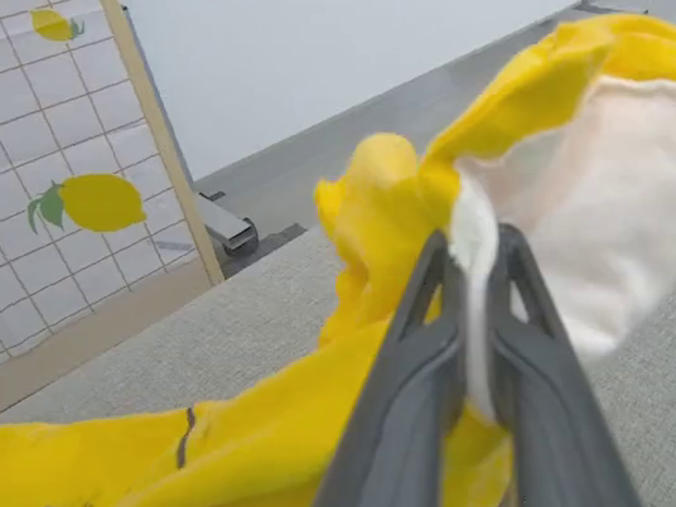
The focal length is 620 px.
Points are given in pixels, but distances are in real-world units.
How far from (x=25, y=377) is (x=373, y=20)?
0.780m

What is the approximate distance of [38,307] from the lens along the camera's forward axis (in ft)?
2.618

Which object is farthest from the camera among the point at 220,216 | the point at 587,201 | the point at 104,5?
the point at 220,216

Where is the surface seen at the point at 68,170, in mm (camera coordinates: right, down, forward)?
(-301, -96, 753)

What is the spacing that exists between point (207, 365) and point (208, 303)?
57 mm

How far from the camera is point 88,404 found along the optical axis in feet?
1.062

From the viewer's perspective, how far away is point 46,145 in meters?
0.728

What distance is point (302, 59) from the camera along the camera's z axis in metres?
1.064

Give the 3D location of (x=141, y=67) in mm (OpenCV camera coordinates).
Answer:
(-226, -219, 752)

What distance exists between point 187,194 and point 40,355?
257 mm

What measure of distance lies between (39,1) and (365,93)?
0.617 m

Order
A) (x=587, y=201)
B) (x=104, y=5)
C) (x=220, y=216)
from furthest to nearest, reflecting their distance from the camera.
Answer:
(x=220, y=216) → (x=104, y=5) → (x=587, y=201)

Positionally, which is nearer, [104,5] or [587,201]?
[587,201]

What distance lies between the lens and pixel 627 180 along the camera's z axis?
0.355 feet

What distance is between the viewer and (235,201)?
1121 millimetres

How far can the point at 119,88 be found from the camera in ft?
2.451

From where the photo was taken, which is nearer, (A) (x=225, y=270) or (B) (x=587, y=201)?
(B) (x=587, y=201)

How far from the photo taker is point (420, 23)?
1182 millimetres

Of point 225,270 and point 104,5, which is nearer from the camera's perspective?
point 104,5

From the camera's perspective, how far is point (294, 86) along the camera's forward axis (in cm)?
107.7

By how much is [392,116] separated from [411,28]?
7.42 inches

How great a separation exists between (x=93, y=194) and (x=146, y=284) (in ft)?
0.483

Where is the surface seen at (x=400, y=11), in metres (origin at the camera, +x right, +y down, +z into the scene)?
(0.116, -0.463, 1.141)
